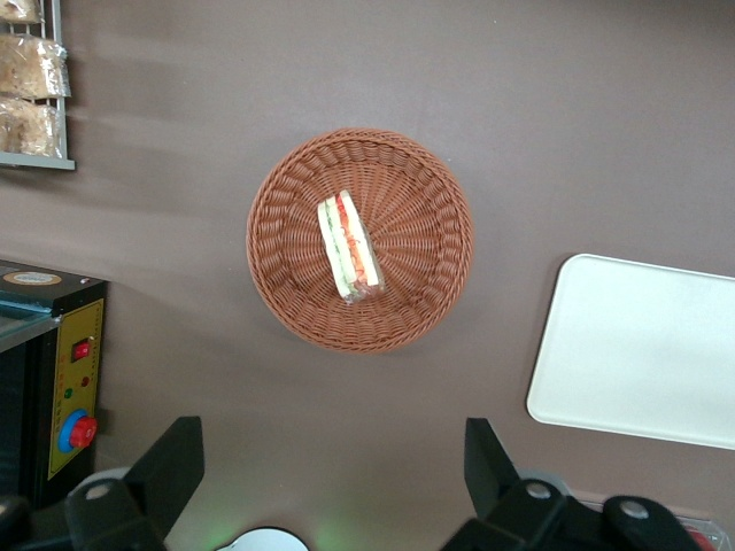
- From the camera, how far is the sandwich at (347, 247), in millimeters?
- Depth: 536 mm.
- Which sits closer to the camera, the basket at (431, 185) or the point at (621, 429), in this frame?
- Closer: the basket at (431, 185)
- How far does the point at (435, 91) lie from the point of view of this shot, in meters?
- The camera is 0.591 m from the point at (435, 91).
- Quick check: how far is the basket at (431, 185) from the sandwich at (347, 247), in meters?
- Around 0.142 m.
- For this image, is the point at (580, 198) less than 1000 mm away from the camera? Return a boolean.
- true
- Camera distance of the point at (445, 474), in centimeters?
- Its depth is about 70.6 cm.
